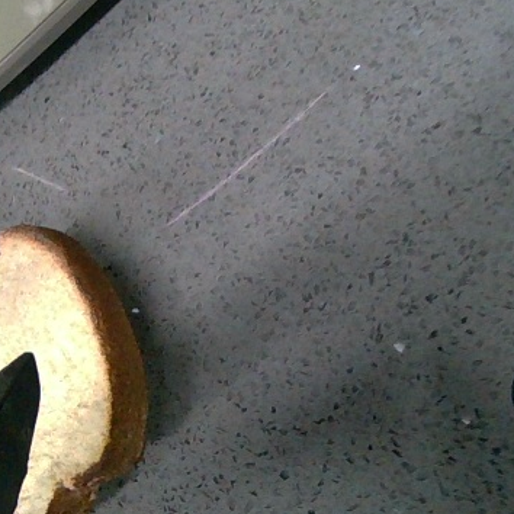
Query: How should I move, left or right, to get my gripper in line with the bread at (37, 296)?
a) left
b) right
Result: a
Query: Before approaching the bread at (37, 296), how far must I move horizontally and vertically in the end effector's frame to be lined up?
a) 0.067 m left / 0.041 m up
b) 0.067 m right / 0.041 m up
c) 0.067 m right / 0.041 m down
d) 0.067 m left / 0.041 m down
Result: d
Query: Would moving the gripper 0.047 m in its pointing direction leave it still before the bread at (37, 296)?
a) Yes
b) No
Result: a
